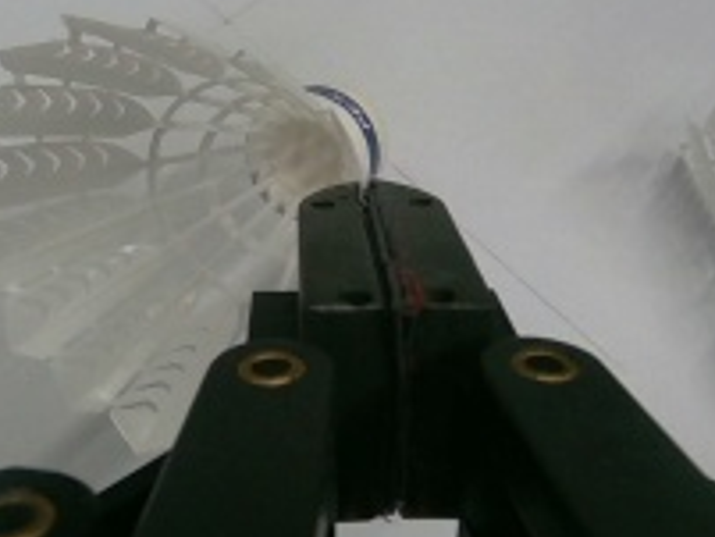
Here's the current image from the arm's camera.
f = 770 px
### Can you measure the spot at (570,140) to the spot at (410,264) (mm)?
135 millimetres.

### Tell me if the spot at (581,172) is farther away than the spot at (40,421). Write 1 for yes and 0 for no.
1

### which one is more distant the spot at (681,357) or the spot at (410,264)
The spot at (681,357).

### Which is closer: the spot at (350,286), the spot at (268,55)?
The spot at (350,286).

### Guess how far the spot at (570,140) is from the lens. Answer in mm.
219 millimetres.

